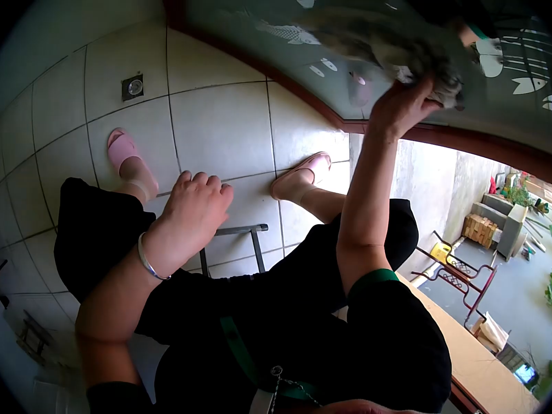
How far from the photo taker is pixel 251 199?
738 millimetres

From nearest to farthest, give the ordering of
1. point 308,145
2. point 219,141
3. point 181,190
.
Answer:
point 181,190, point 219,141, point 308,145

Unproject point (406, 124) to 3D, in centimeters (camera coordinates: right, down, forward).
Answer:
(18.1, -11.5, 23.7)

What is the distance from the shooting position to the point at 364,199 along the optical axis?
12.04 inches

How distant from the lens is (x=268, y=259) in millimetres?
855

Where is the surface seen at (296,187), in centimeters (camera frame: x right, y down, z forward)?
(6.2, -6.0, 64.6)

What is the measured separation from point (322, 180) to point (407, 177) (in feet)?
1.881

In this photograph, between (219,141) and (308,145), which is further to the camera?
(308,145)

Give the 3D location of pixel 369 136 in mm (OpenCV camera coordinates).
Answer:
(138, -106, 281)

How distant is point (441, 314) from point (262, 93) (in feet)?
3.805

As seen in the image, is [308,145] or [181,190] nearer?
[181,190]

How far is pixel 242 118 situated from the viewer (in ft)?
2.041

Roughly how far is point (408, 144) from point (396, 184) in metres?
0.223

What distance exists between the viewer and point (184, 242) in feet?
0.706

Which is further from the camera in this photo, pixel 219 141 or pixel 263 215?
pixel 263 215

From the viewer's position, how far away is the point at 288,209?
787mm

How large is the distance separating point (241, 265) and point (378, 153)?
66.0 centimetres

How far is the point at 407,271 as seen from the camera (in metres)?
1.292

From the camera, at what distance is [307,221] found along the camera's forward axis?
2.732 feet

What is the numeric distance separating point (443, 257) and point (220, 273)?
5.162 ft

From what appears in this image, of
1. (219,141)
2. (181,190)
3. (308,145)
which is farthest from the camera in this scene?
(308,145)

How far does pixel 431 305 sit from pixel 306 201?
0.820m

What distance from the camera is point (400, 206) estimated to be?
43.1 cm
